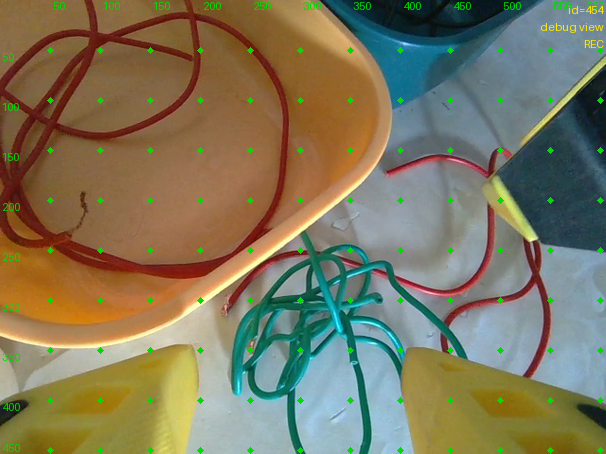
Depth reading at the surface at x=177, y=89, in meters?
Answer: 0.203 metres
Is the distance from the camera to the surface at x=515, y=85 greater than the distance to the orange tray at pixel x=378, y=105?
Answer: yes
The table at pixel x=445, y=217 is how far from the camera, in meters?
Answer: 0.208 metres
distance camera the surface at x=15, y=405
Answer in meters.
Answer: 0.064 metres
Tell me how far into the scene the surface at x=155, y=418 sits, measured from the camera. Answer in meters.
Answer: 0.069 metres
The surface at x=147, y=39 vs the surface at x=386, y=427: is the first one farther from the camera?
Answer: yes
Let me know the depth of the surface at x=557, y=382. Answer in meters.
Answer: 0.184 metres
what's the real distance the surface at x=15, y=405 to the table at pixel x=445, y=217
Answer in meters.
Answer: 0.199 metres
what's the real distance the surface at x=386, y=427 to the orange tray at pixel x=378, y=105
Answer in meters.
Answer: 0.137 metres
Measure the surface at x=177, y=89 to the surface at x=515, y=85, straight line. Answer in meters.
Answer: 0.227 metres
